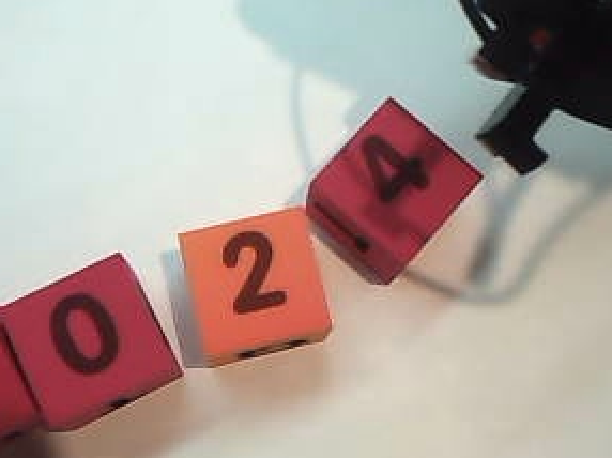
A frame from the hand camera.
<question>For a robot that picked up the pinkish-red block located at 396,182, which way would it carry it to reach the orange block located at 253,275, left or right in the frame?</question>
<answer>left</answer>
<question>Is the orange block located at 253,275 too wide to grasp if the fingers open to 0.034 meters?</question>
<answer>yes</answer>
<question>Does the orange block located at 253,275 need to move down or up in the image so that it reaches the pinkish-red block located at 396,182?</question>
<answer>up</answer>
